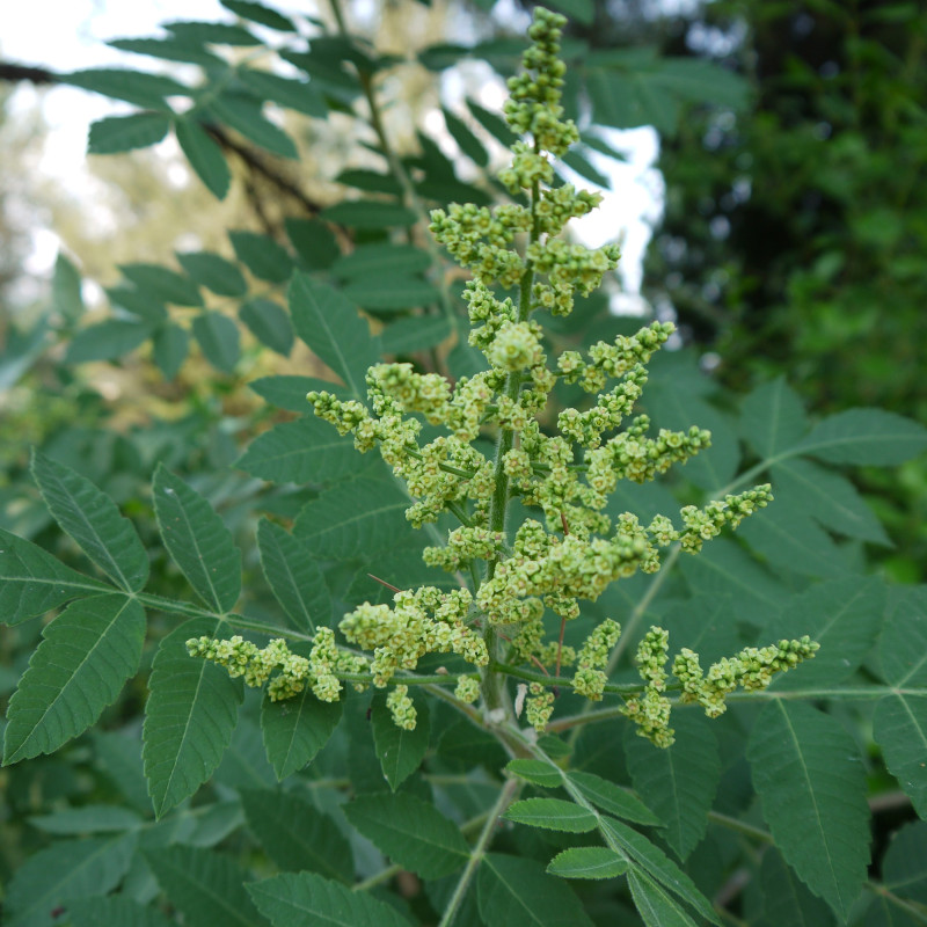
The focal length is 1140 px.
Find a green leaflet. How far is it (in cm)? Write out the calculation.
Pixel: (814, 797)
Opposite edges: (781, 702), (846, 918)
Size in the image = √((846 - 781)² + (918 - 702)²) = 226 px
Actual size ≈ 4.6 cm
Distance = focal length · actual size / size in the image = 1140 · 4.6 / 226 = 23.2 cm
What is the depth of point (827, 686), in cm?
24.9
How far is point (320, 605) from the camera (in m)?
0.245
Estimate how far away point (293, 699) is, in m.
0.232
